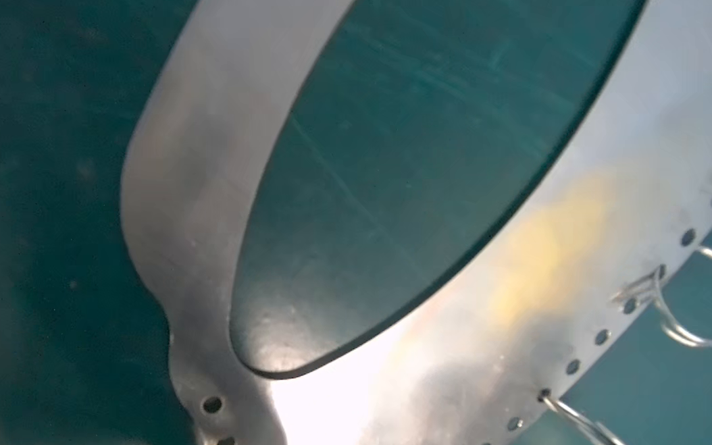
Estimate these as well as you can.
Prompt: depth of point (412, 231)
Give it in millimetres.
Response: 96

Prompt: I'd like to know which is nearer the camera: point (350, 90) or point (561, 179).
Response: point (350, 90)

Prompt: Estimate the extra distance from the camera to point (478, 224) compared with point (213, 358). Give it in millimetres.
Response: 20

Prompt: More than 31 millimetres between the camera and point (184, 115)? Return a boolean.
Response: True

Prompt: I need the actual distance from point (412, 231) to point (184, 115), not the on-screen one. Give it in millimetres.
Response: 49

